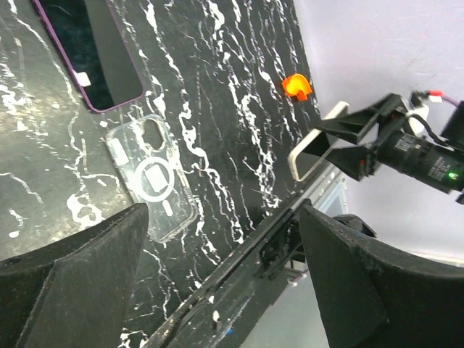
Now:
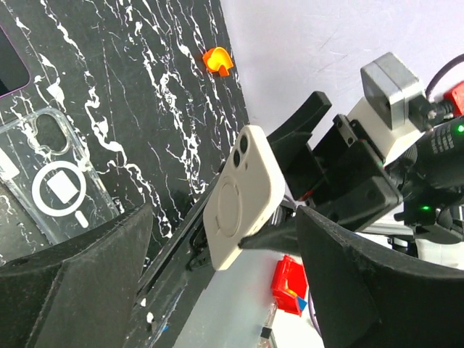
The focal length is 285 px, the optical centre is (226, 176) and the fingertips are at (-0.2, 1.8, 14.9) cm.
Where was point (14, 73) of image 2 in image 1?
[133, 88]
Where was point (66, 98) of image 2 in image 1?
[166, 109]
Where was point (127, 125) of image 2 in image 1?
[211, 135]
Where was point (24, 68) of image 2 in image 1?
[140, 84]
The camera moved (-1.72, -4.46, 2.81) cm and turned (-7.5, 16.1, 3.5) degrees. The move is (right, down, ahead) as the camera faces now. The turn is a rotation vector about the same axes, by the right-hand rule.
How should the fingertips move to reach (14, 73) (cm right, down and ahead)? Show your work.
Same point in image 1: (133, 88)
Lens distortion: small
Without the rotation = (133, 88) rotated by (7.5, -16.1, -3.5) degrees = (16, 37)
Parallax in y = 37 − 73 = -36 px
Pixels from centre = 37 − 176 = -139 px
Depth = (focal length × move down − pixels from centre × move ahead) ÷ parallax = (285 × (-4.46) − (-139) × 2.81) ÷ (-36) = (-1271.1 − (-390.59)) ÷ (-36) = -880.51 ÷ (-36) = 24.5 cm
Right of the camera ≈ -18.5 cm
Down from the camera ≈ -8.9 cm
From the fingertips = (right, down, depth) − fingertips = (-18.5, -8.9, 24.5) − (-0.2, 1.8, 14.9) = (-18.3, -10.7, 9.6) cm
Between the fingers? no
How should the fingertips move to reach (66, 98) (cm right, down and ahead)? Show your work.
Same point in image 1: (166, 109)
Lens distortion: small
Without the rotation = (166, 109) rotated by (7.5, -16.1, -3.5) degrees = (63, 65)
Parallax in y = 65 − 98 = -33 px
Pixels from centre = 65 − 176 = -111 px
Depth = (focal length × move down − pixels from centre × move ahead) ÷ parallax = (285 × (-4.46) − (-111) × 2.81) ÷ (-33) = (-1271.1 − (-311.91)) ÷ (-33) = -959.19 ÷ (-33) = 29.1 cm
Right of the camera ≈ -16.6 cm
Down from the camera ≈ -8.0 cm
From the fingertips = (right, down, depth) − fingertips = (-16.6, -8.0, 29.1) − (-0.2, 1.8, 14.9) = (-16.4, -9.8, 14.2) cm
Between the fingers? no
